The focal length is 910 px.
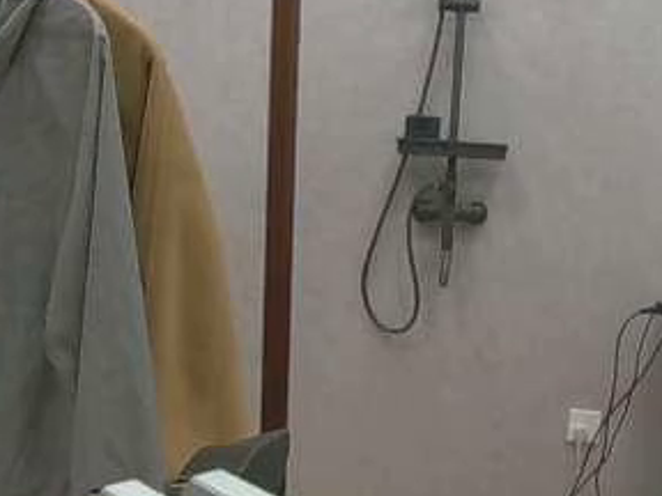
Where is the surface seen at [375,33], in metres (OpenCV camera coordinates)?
(0.120, -0.554, 2.340)

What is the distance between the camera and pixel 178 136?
0.98m

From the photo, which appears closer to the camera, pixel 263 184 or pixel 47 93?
pixel 47 93

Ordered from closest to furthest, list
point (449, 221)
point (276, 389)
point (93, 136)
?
point (93, 136) → point (276, 389) → point (449, 221)

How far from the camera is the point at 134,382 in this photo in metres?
0.89

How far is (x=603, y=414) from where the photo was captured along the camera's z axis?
7.674ft

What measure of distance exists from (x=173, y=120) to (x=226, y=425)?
1.091 ft

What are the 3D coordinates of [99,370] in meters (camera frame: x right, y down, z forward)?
(-0.215, 0.116, 0.894)

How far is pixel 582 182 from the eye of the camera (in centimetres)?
229.2

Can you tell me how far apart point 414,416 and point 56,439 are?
1.57 meters

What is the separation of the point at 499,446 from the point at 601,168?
2.588 ft

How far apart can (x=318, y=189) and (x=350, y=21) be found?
44.2 centimetres

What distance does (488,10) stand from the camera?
2.29m

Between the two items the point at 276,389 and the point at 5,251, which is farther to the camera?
the point at 276,389

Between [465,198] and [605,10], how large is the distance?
0.60 meters

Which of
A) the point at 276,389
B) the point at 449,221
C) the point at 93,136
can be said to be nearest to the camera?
the point at 93,136

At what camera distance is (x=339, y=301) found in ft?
7.98

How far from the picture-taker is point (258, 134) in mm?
2415

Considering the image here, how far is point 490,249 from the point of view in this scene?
235.1cm

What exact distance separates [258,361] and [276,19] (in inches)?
42.13

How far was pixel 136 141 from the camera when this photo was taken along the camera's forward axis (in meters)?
0.96

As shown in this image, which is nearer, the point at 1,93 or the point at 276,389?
the point at 1,93

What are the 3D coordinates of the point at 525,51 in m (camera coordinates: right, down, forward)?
(0.500, -0.505, 2.282)
